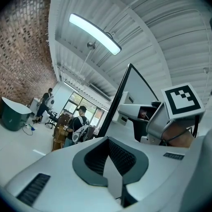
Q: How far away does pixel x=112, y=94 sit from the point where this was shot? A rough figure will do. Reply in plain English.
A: Looks like 3.4 m.
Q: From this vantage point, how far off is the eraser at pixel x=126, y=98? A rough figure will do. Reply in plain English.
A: About 0.2 m from the camera.
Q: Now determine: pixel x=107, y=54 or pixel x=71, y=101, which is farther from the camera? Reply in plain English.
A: Pixel x=71, y=101 is farther.
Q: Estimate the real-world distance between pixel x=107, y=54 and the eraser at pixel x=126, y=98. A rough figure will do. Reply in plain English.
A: About 1.8 m, straight-line.
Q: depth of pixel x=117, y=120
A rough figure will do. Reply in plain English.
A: I'd say 0.2 m.
